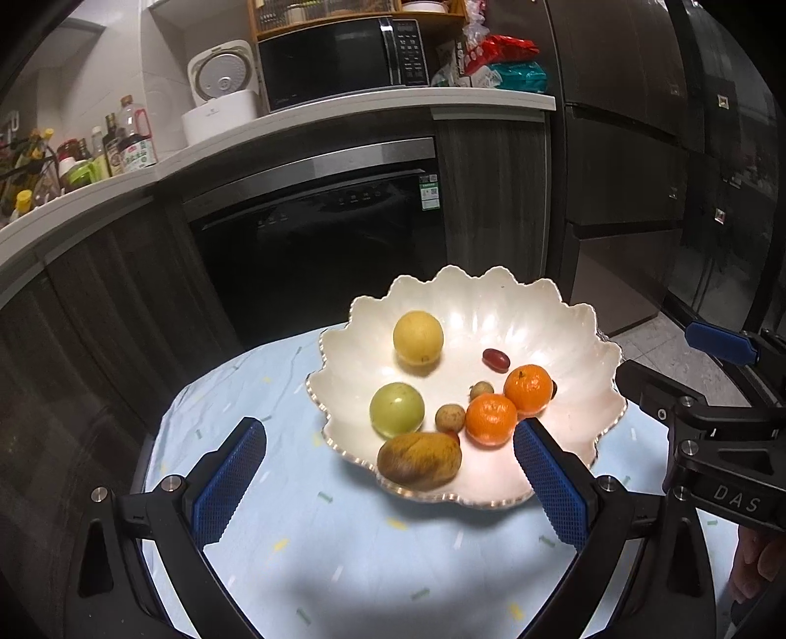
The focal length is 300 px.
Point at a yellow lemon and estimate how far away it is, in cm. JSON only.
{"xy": [418, 338], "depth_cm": 29.9}
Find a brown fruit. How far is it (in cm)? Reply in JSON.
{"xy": [416, 460], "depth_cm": 17.1}
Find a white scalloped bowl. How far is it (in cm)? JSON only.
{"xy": [487, 311], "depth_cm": 35.4}
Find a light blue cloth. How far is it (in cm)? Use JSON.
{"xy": [318, 553], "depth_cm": 18.7}
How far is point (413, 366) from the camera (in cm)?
33.1
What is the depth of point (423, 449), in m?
0.18
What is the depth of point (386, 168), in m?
0.59
